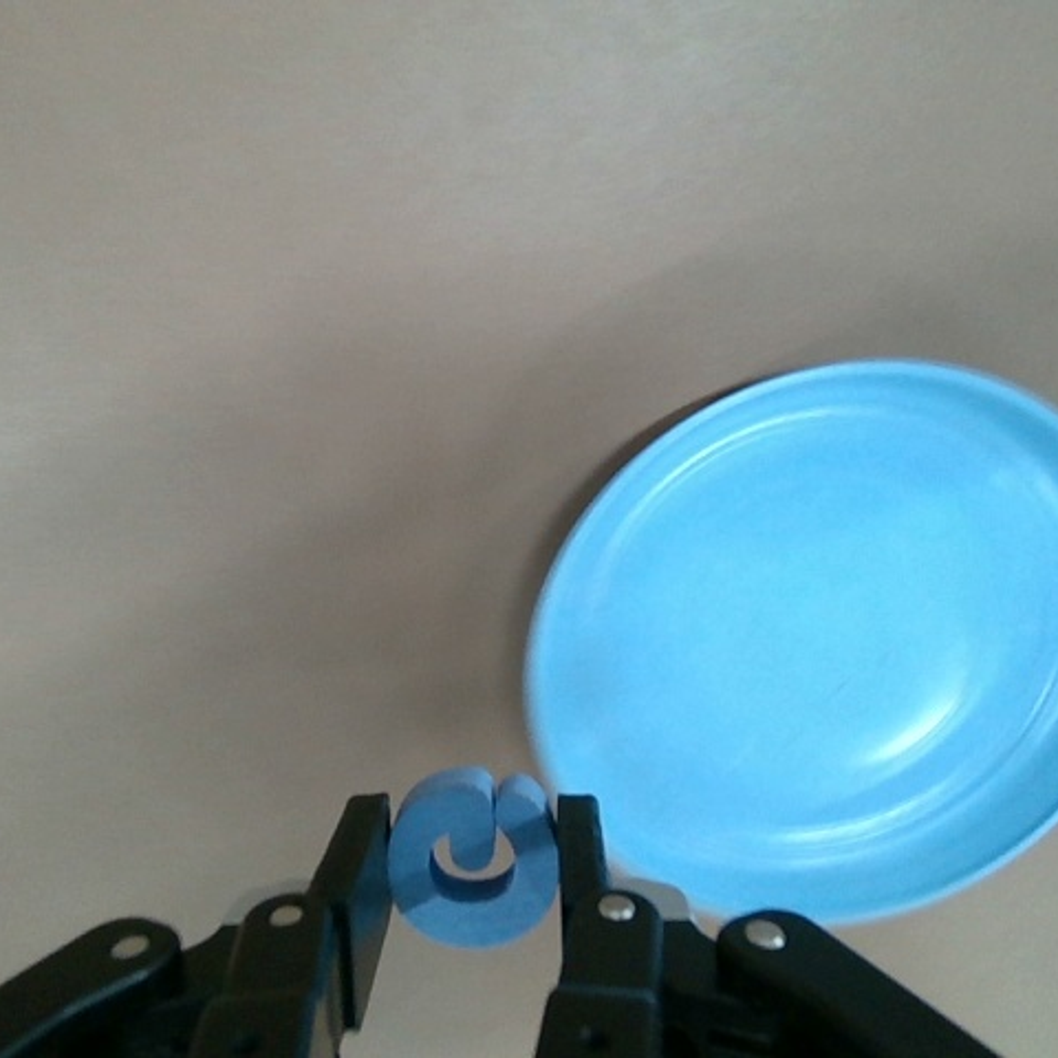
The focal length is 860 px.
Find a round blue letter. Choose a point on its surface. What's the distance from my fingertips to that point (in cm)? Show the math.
Where the fingertips would meet: at (471, 843), depth ≈ 16.4 cm
Round blue letter: at (470, 867), depth ≈ 14.5 cm
Ahead = object depth - fingertip depth = 14.5 - 16.4 = -1.9 cm
Right of the fingertips ≈ 0.1 cm
Down from the fingertips ≈ -0.3 cm
Straight-line distance = √(ahead² + right² + down²) = √((-1.9)² + 0.1² + (-0.3)²) = 1.9 cm
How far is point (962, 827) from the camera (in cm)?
30.0
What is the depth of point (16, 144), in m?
0.237
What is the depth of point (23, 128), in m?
0.236
